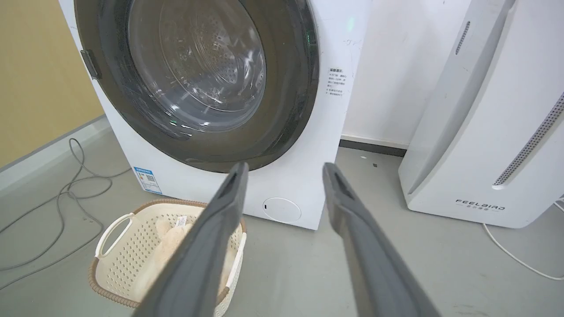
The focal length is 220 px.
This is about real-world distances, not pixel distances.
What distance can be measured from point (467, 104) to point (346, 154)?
524mm

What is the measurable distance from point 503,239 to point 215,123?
942mm

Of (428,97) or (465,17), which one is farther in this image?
(428,97)

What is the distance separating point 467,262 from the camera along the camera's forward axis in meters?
0.600

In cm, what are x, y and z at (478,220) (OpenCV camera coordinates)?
(64.7, 21.4, 68.7)

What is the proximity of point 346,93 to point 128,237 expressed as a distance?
0.582 m

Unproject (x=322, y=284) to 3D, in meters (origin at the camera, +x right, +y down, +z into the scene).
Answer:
(0.107, 0.331, 0.553)

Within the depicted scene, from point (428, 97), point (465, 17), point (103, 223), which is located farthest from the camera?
point (428, 97)

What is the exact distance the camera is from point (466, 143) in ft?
1.754

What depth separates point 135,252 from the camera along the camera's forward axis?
52.7 cm

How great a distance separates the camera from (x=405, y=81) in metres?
0.808

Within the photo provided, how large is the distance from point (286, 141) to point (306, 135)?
5.4 cm

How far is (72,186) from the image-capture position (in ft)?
2.589

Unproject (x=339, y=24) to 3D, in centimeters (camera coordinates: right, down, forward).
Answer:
(8.9, -19.9, 32.6)

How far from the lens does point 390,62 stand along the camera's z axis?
78.5 cm

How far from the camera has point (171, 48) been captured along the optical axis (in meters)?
0.462

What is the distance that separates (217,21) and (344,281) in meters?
0.665

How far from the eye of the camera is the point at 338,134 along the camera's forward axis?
435 millimetres

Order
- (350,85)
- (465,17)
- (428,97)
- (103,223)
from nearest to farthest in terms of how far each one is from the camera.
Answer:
1. (350,85)
2. (465,17)
3. (103,223)
4. (428,97)

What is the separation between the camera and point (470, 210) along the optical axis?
66.8 cm

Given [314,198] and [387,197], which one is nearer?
[314,198]

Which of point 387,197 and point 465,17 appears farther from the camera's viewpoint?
point 387,197

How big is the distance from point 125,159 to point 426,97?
49.44 inches
